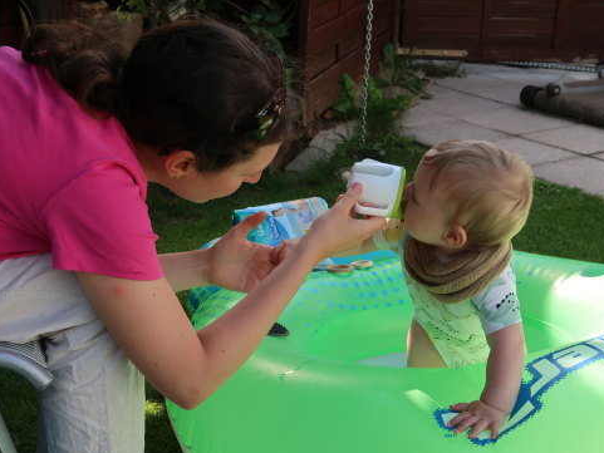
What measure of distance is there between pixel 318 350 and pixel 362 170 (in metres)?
0.82

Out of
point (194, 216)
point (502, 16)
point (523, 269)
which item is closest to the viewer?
point (523, 269)

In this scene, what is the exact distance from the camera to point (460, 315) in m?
2.20

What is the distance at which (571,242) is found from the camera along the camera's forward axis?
371 centimetres

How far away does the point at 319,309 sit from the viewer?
8.87ft

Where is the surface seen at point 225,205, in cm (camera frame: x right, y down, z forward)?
(-33, -9, 410)

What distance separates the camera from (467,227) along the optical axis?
205 cm

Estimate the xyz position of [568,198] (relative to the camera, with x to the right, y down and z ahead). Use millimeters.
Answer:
(1176, -121, 4200)

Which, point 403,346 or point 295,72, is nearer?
point 403,346

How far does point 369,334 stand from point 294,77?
182 cm

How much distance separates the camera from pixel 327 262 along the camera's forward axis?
2.87m

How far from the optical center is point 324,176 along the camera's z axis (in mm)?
4398

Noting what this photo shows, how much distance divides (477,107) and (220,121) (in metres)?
4.62

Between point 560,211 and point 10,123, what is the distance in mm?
3024

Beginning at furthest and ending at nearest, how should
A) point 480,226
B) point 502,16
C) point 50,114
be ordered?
point 502,16 → point 480,226 → point 50,114

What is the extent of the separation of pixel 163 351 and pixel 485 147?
889 mm

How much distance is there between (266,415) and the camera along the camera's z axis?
1.94m

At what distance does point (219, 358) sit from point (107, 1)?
4.91 m

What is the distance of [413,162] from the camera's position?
459 cm

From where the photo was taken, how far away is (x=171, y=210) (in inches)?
160

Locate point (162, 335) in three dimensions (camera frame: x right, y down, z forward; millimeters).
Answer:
(-221, 173, 1484)

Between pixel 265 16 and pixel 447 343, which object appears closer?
pixel 447 343

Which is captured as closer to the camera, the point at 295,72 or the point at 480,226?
the point at 480,226
